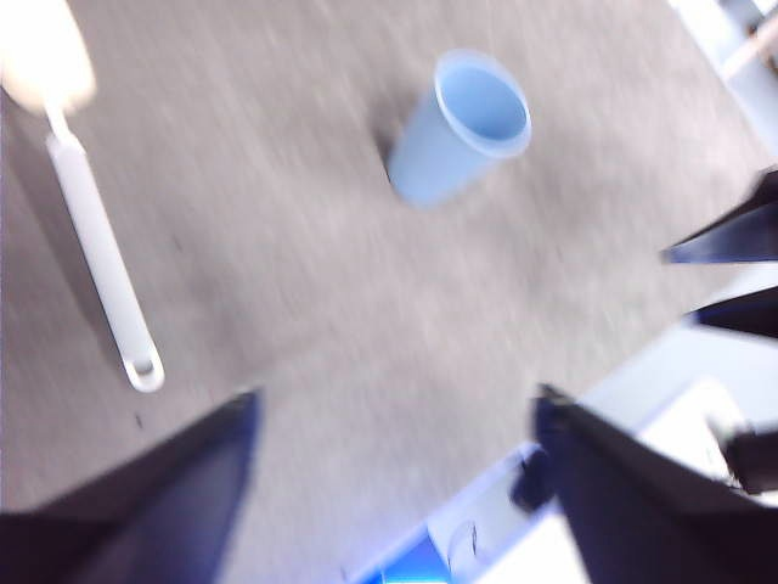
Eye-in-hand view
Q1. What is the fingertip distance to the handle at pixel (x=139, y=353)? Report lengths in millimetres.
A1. 263

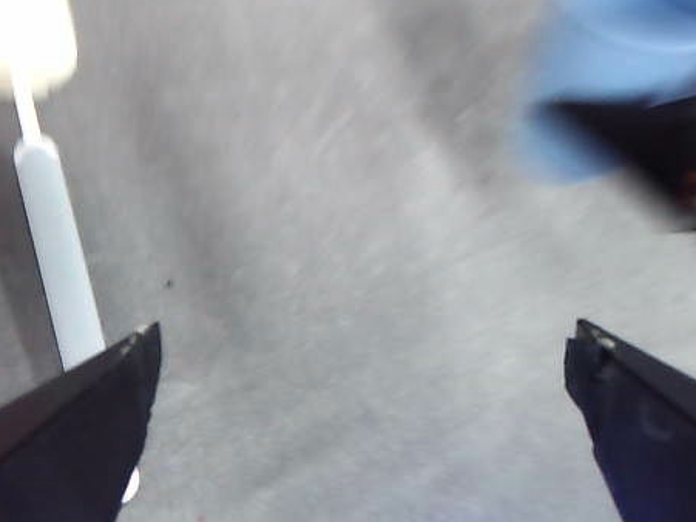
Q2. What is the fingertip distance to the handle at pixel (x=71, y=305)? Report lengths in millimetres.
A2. 234

